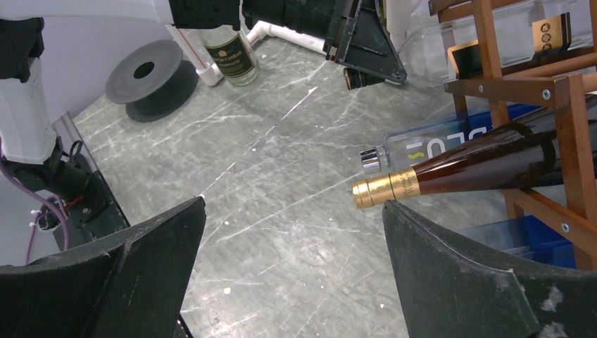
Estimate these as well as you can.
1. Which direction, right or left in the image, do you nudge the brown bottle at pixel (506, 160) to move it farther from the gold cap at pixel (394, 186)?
right
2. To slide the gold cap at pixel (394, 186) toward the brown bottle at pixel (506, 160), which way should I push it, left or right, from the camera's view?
right
